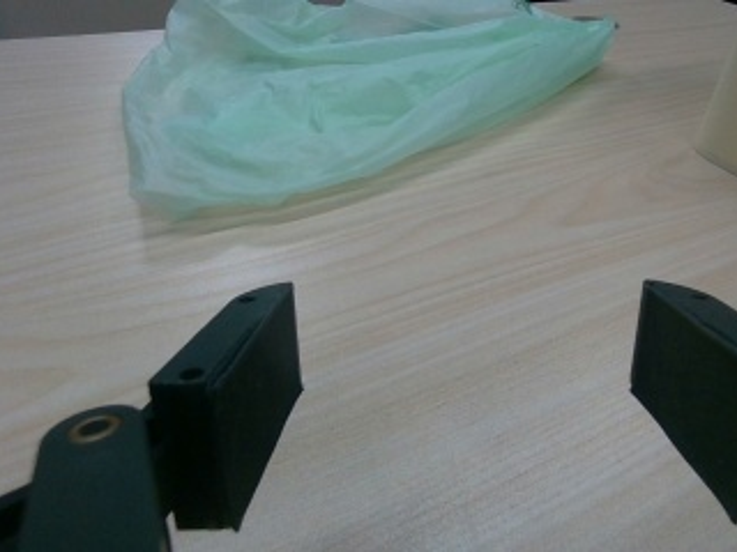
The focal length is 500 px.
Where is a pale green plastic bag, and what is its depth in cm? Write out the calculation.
Position in the image: (291, 93)
Endpoints: (125, 108), (530, 108)
Size in pixels = 530 − 125 = 405 px
Real size ≈ 23.8 cm
Depth = focal length × real size ÷ size in pixels = 500 × 23.8 ÷ 405 = 29.4 cm
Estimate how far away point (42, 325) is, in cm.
17.1
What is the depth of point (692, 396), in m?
0.083
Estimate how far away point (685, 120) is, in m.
0.340
